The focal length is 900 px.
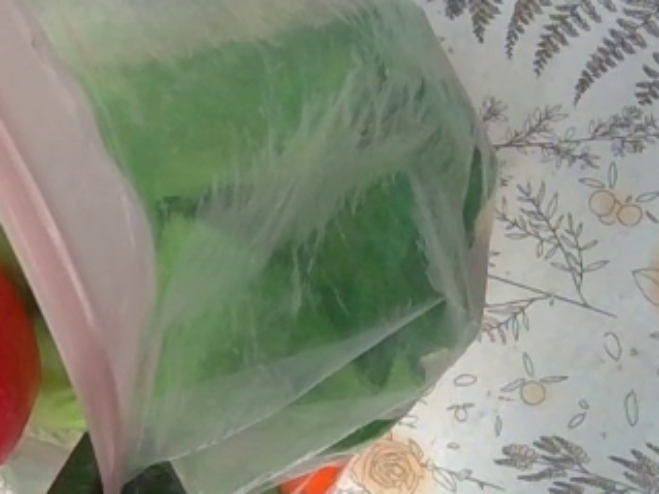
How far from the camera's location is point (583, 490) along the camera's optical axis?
1.217ft

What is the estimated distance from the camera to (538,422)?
375mm

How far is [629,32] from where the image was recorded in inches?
14.72

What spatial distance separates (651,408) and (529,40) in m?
0.148

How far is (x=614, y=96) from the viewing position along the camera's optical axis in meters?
0.374

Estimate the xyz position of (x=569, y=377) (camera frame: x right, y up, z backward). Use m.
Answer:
(0.090, -0.052, -0.373)

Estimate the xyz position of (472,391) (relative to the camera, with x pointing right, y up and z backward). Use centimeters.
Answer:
(5.5, -5.9, -37.9)

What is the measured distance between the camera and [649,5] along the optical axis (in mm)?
373

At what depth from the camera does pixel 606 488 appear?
1.211 feet

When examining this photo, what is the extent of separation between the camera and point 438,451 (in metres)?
0.382

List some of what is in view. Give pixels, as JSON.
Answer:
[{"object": "greens", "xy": [273, 240]}]

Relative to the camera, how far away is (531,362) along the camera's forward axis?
0.376 meters

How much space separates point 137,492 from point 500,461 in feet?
0.962
